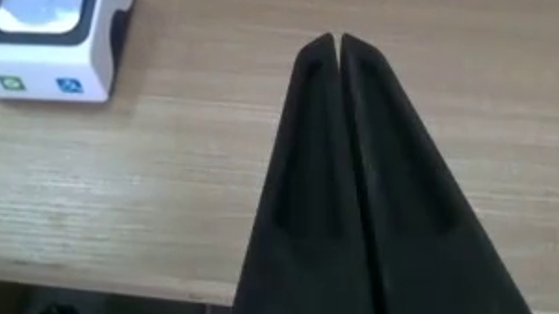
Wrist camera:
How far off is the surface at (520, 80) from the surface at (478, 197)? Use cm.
approximately 10.9cm
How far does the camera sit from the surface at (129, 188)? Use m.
approximately 0.447m
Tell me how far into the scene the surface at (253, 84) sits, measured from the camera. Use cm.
approximately 47.9cm
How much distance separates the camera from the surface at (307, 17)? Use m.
approximately 0.504m
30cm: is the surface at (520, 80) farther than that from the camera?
yes
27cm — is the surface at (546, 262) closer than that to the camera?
no
